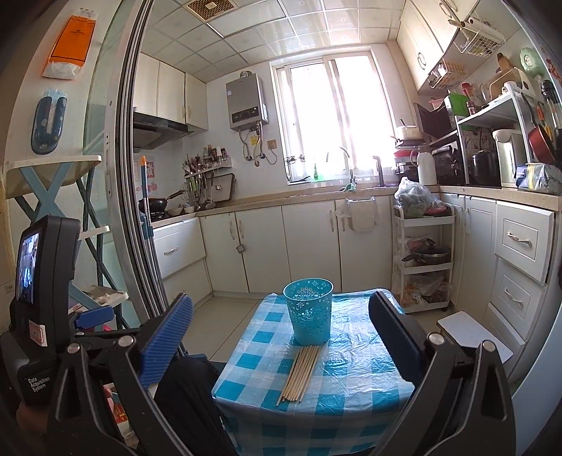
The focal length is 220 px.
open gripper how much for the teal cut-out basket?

Measured across, the teal cut-out basket comes to 10.6 cm.

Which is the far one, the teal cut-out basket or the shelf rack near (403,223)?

Of the teal cut-out basket and the shelf rack near (403,223), the camera is farther from the shelf rack.

